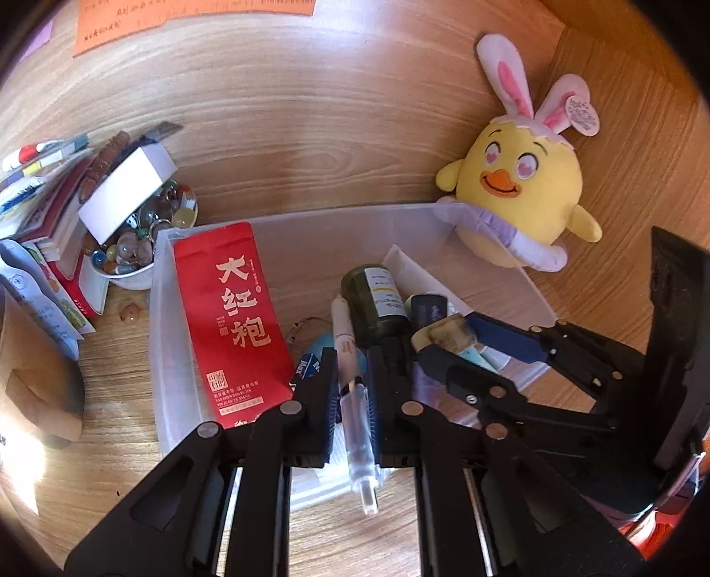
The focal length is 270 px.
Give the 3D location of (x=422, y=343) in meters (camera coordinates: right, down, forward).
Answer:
(0.036, 0.030, 0.141)

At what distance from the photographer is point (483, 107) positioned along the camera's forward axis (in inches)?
10.18

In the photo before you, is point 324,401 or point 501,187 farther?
point 501,187

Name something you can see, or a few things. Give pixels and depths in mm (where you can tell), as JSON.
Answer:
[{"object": "dark green bottle", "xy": [377, 306], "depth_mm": 181}, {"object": "white pen", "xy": [349, 355], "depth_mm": 131}, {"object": "clear plastic bin", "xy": [156, 320]}, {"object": "worn tan rectangular block", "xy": [444, 335], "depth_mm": 147}, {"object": "red tea pouch", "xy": [231, 320], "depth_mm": 148}, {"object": "white box", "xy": [127, 195]}]

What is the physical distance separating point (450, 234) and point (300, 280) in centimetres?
15.4

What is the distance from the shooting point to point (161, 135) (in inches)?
6.33

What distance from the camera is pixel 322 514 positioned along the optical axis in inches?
4.96

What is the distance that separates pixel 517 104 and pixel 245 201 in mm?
328

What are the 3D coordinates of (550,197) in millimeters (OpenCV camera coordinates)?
(193, -89, 208)

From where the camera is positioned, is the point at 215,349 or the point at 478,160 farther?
the point at 478,160

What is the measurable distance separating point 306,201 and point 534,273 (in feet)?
1.048

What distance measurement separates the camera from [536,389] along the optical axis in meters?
0.211

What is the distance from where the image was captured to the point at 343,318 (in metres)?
0.147

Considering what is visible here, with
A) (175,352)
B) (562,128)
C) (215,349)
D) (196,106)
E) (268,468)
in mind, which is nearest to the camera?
(268,468)

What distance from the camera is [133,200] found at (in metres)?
0.136

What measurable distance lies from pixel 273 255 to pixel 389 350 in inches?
4.11

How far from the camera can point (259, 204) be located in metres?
0.268

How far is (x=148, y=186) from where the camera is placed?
0.450ft
